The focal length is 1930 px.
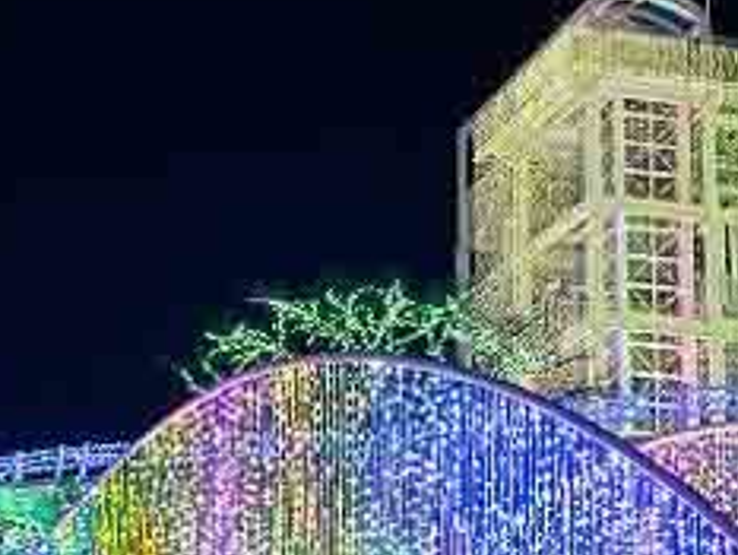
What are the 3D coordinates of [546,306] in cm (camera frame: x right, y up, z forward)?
(413, -68, 4523)

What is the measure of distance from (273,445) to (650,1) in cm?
3122

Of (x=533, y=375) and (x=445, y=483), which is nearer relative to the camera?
(x=445, y=483)

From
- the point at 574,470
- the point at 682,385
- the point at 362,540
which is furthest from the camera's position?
the point at 682,385

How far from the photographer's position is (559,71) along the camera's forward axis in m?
43.9

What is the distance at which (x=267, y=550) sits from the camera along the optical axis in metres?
15.7

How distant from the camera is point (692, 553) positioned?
11042 millimetres

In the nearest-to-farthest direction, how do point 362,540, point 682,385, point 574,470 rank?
point 574,470
point 362,540
point 682,385

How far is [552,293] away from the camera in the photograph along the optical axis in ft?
148

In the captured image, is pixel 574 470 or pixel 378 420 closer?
pixel 574 470

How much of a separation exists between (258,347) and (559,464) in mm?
27774

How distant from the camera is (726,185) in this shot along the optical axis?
44563mm

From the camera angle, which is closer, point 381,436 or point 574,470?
point 574,470

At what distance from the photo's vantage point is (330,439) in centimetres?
1536

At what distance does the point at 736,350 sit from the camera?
42.9 meters

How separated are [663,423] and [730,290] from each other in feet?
42.5

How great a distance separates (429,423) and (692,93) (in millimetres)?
31375

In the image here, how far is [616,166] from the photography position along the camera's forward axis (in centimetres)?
4305

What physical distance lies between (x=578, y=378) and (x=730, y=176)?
6.25 m

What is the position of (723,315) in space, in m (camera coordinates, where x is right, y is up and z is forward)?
(7.80, -0.85, 42.77)

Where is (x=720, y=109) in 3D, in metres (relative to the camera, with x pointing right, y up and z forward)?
(8.04, 3.81, 44.82)

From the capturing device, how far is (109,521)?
18862mm

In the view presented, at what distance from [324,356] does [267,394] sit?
3.50 feet
